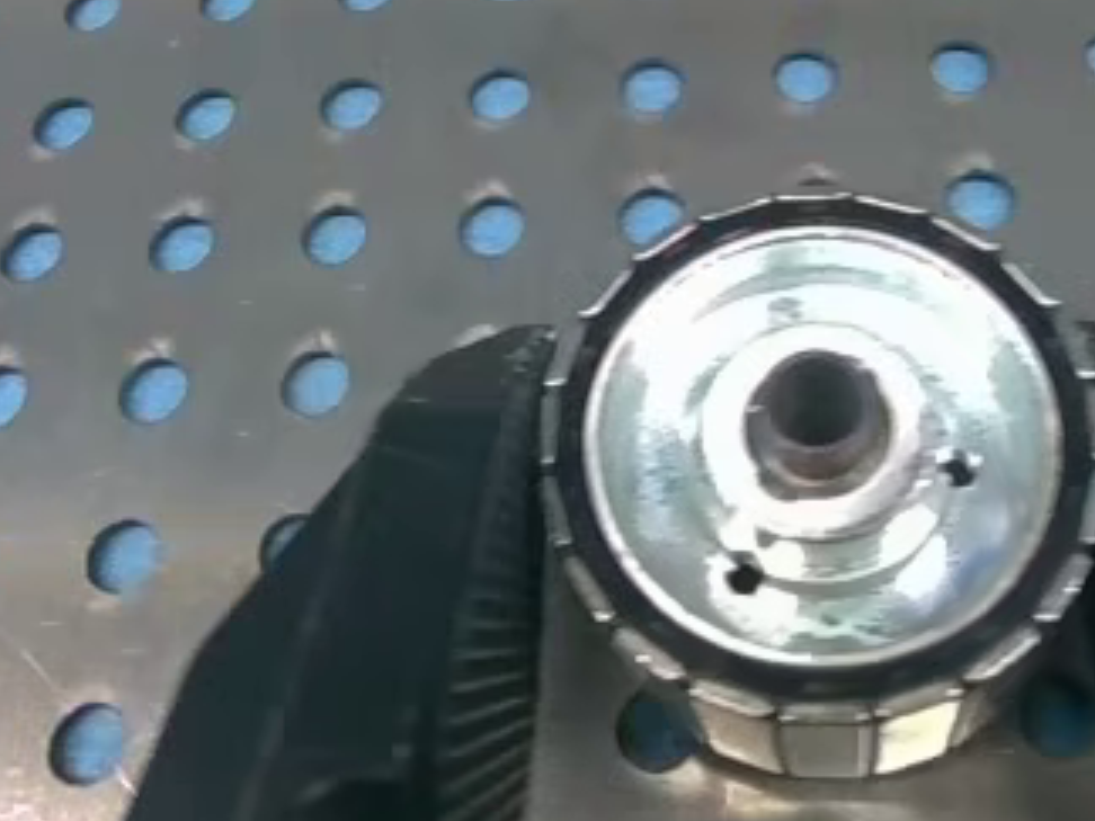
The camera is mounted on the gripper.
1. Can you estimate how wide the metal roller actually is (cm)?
~3.9 cm
